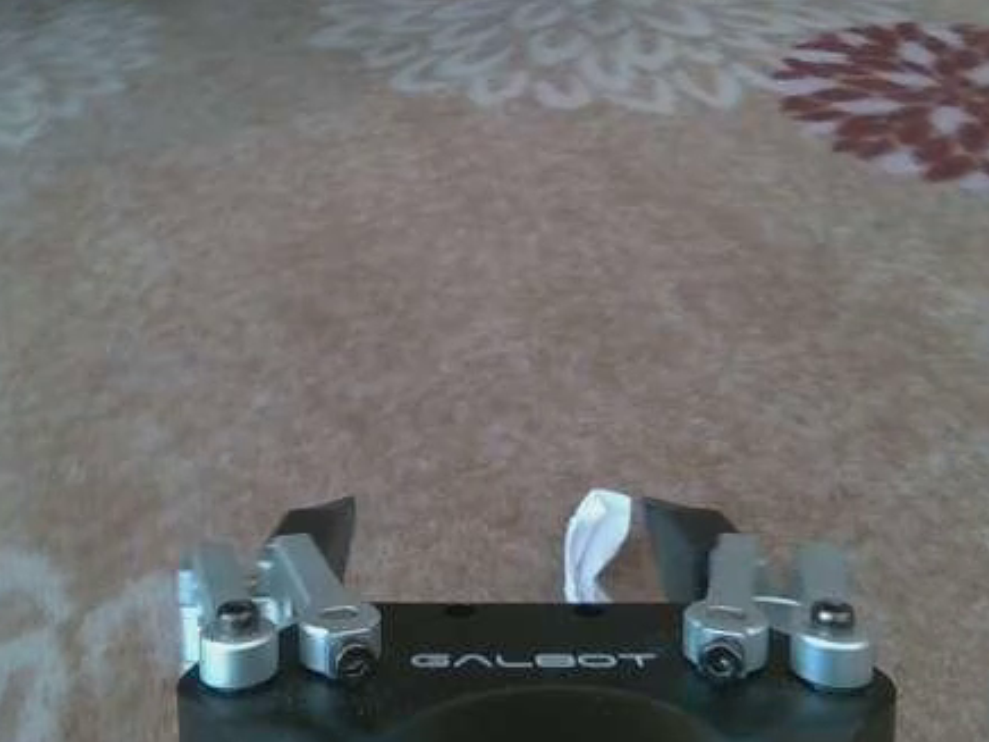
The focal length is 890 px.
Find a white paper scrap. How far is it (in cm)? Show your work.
Location: (599, 545)
Opposite edges: (565, 540), (618, 553)
Span in the image = √((618 - 565)² + (553 - 540)²) = 55 px
True span ≈ 1.8 cm
Depth = focal length × true span / span in the image = 890 × 1.8 / 55 = 29.1 cm
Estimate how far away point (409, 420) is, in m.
0.359
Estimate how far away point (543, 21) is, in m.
0.665
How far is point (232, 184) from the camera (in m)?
0.507
